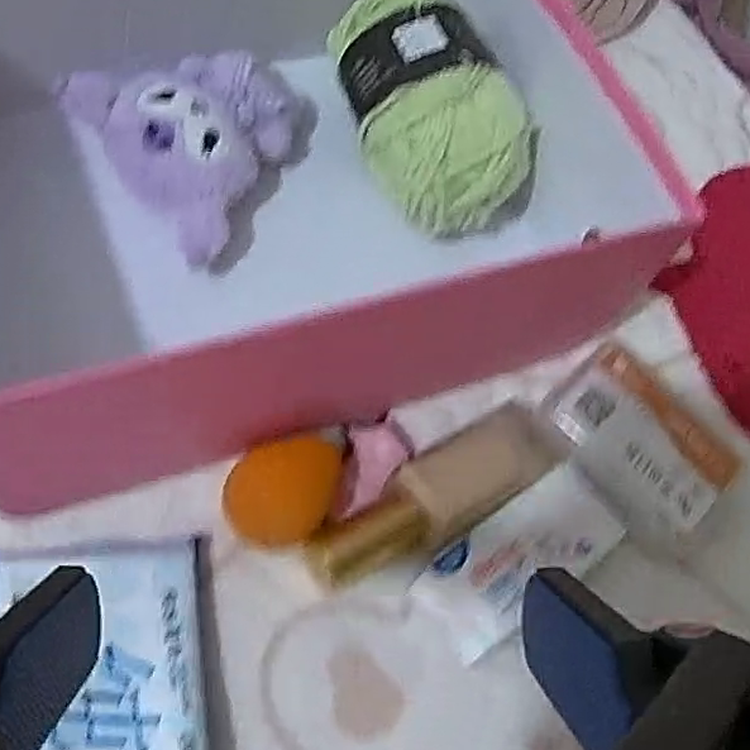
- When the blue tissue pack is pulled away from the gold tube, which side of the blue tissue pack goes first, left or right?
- left
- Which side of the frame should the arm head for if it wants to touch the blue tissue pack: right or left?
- left
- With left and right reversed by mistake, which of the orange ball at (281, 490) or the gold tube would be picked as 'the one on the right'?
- the orange ball
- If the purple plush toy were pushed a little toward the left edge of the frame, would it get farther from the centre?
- yes
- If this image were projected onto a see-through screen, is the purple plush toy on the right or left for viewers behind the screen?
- right
